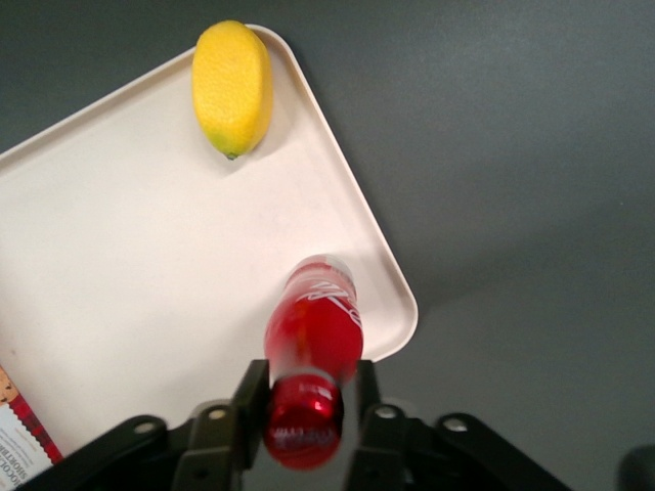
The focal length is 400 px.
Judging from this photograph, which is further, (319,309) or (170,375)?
(170,375)

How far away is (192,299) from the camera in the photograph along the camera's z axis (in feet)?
0.99

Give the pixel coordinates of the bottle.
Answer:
(311, 332)

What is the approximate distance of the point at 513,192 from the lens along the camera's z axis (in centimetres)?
28.9

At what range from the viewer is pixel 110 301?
303 mm

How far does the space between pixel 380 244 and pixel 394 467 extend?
0.728 feet

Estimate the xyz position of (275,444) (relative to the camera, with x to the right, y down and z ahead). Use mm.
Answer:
(-17, 61, 121)

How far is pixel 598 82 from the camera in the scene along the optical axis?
0.911ft

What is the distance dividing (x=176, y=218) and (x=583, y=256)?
307 mm

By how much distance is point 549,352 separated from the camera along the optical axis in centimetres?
30.7

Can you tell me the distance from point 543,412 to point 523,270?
120mm

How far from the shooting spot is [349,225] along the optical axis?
0.960 feet

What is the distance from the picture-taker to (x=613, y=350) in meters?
0.31

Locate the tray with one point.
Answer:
[124, 256]

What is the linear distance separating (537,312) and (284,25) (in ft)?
0.93

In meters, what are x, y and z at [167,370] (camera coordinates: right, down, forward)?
(-0.131, 0.099, 0.311)

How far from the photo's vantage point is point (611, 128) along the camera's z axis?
28.2 cm

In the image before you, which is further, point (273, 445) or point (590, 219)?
point (590, 219)

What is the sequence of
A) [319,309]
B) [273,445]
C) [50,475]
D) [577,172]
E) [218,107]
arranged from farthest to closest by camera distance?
[577,172]
[218,107]
[319,309]
[273,445]
[50,475]
